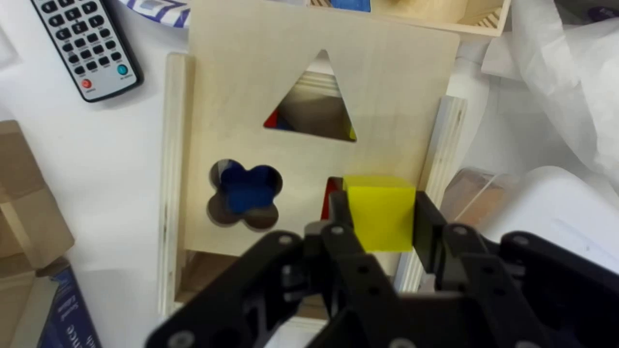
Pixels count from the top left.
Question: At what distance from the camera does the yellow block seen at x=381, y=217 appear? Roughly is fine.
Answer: Around 15 centimetres

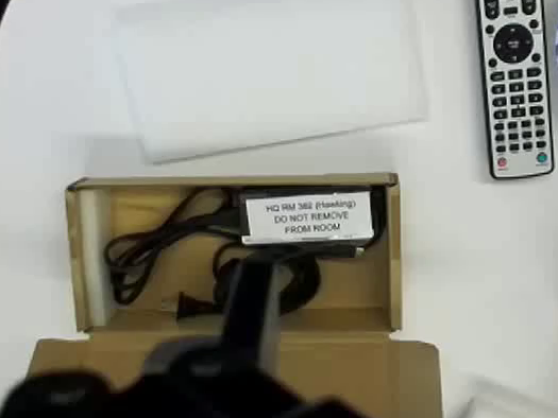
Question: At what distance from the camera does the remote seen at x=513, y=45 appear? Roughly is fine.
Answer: Around 58 centimetres

